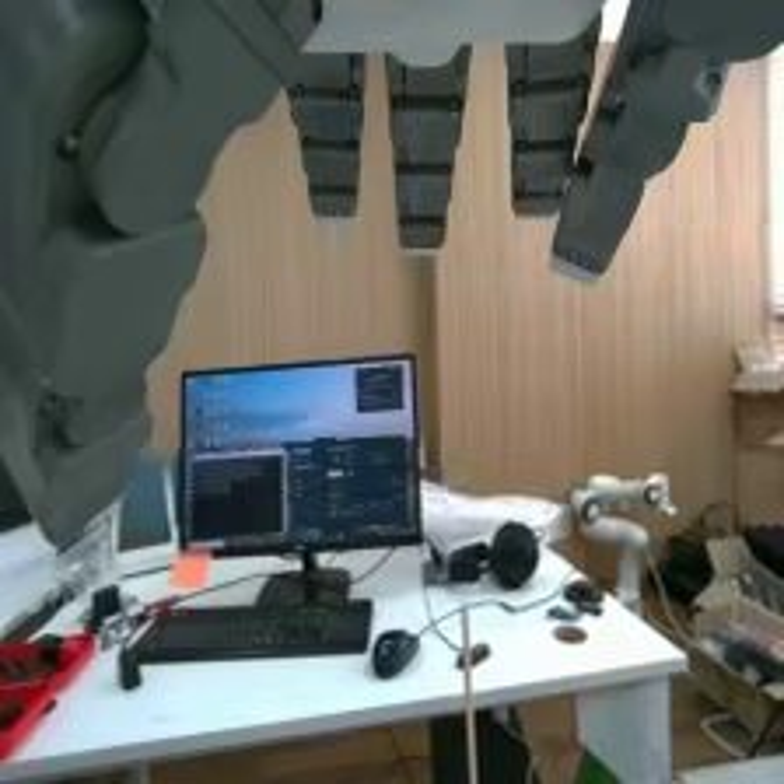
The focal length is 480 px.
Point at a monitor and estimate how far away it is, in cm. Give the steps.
Location: (313, 456)
Opposite edges: (183, 462), (417, 451)
Size in the image = sqrt((417 - 183)**2 + (462 - 451)**2) = 234 px
Real size ~ 53.4 cm
Depth = focal length * real size / size in the image = 480 * 53.4 / 234 = 109.5 cm
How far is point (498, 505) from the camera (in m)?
1.20
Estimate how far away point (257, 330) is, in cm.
277.0
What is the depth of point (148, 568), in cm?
127.9
